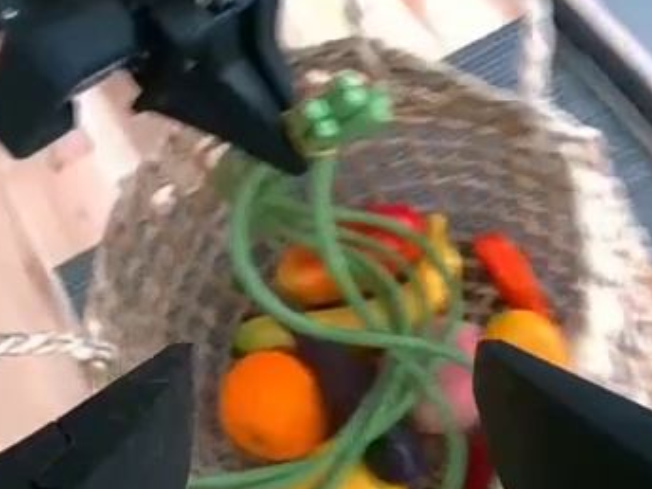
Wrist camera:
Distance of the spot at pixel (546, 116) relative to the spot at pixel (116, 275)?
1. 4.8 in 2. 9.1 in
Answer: 2
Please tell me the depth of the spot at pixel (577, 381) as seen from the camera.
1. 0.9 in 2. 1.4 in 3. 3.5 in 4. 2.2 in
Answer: 3
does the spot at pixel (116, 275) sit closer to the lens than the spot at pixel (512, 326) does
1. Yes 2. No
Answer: 1
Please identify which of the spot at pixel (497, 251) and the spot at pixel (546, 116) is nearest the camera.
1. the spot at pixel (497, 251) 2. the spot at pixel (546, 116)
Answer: 2
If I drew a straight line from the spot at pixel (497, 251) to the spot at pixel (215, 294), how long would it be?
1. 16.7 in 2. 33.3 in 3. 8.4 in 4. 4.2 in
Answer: 3
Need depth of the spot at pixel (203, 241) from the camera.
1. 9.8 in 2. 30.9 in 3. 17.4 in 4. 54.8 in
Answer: 3
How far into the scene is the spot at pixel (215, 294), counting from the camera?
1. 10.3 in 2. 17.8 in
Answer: 2
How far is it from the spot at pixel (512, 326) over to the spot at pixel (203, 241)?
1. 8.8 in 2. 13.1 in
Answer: 1
